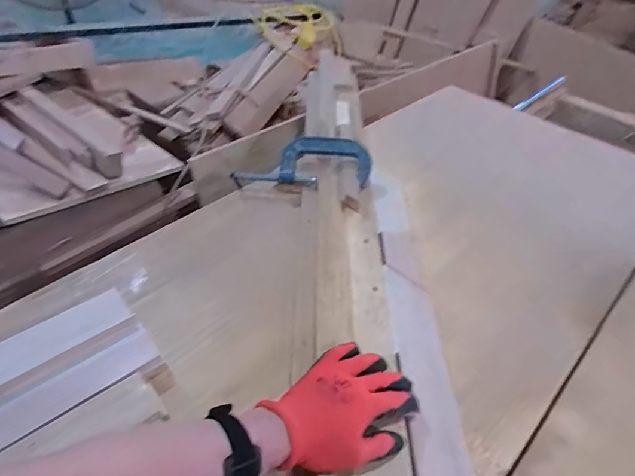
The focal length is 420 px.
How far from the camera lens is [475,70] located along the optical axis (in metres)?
1.836

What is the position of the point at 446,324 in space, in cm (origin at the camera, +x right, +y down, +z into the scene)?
(18.7, 12.5, 60.9)

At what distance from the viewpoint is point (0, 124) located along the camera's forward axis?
0.988 m

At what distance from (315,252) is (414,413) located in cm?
27.0

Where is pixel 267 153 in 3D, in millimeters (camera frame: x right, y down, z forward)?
(-145, -245, 1218)

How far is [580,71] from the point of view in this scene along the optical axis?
80.51 inches

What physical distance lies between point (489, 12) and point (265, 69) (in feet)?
4.607

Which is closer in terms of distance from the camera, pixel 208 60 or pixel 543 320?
pixel 543 320

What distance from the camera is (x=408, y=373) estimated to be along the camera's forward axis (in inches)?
20.96

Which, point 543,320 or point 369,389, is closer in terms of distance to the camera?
point 369,389

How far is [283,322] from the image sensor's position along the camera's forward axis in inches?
22.75

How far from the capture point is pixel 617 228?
799mm

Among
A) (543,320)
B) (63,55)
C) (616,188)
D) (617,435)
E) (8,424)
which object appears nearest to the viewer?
(8,424)

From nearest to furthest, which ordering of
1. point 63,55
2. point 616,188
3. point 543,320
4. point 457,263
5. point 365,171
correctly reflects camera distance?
point 543,320
point 457,263
point 365,171
point 616,188
point 63,55

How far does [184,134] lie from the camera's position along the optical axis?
133.5cm

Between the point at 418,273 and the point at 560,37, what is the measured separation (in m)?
1.963

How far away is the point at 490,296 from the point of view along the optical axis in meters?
0.667

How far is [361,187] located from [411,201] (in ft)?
0.361

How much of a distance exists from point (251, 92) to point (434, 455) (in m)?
1.280

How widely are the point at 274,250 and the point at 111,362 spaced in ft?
0.909

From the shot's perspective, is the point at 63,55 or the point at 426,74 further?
the point at 426,74

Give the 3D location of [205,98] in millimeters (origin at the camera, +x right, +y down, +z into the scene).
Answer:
(-384, -481, 1447)

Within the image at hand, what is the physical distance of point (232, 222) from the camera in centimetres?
76.5
